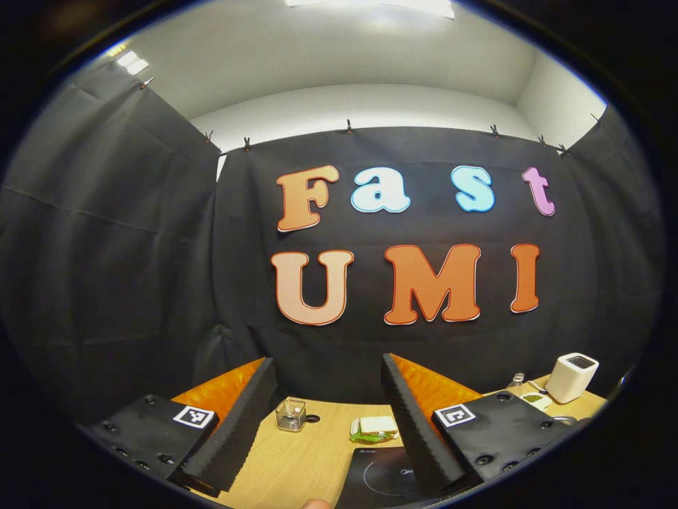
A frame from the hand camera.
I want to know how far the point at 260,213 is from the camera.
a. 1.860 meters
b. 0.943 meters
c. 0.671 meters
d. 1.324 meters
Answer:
b
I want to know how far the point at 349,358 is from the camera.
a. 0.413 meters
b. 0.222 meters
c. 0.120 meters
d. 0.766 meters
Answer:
d
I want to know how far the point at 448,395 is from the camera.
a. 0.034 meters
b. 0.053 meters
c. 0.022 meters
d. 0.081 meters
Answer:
d
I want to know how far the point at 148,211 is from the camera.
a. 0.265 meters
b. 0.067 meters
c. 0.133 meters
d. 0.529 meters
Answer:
d
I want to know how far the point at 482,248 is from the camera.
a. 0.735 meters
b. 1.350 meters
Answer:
a
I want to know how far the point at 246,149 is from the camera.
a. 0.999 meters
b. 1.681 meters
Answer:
a
